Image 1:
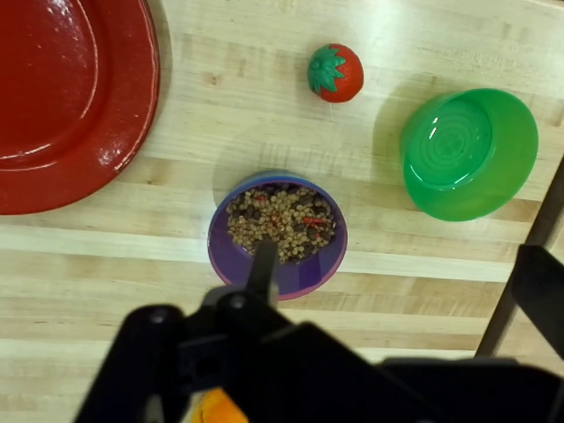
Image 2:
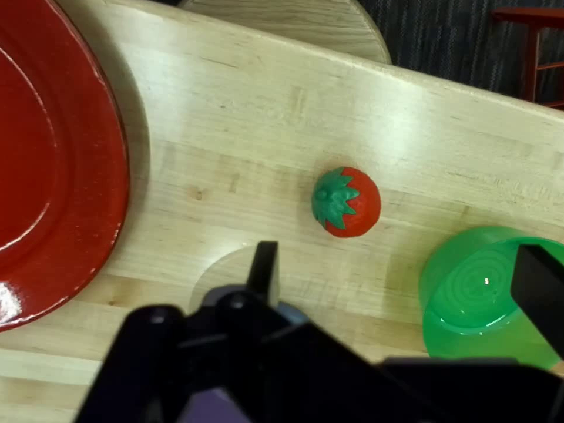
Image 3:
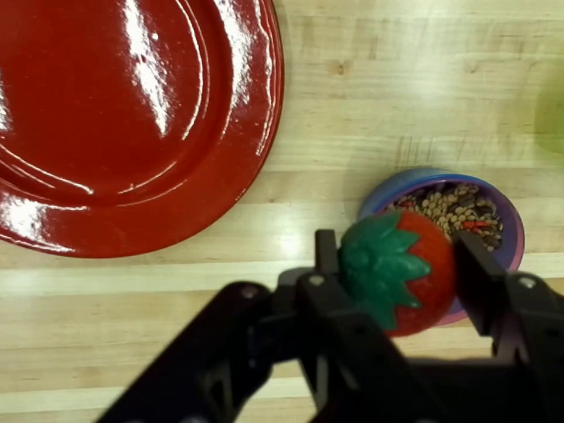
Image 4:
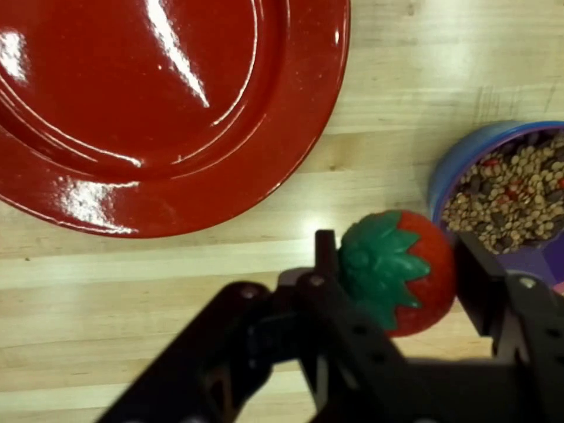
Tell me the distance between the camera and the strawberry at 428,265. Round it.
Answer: Somewhere near 14 centimeters.
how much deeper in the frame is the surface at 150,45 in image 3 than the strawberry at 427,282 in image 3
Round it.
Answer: The surface at 150,45 in image 3 is 14 centimeters farther back.
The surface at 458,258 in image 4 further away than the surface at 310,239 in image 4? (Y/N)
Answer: N
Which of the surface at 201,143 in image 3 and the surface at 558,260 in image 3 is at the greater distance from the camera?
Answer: The surface at 558,260 in image 3.
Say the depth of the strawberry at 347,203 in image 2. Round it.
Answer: 25 centimeters.
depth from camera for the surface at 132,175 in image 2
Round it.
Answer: Close to 29 centimeters.
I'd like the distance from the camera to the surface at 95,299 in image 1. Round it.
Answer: Looks like 44 centimeters.
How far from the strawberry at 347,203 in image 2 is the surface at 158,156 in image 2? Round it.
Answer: I get 12 centimeters.
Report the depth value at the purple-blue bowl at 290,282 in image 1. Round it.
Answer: It's about 40 centimeters away.
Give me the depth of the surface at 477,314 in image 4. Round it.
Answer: About 14 centimeters.
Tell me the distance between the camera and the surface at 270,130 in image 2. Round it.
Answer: It's 28 centimeters away.
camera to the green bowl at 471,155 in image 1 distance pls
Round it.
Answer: About 39 centimeters from the camera.
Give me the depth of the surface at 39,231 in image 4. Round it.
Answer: Approximately 32 centimeters.
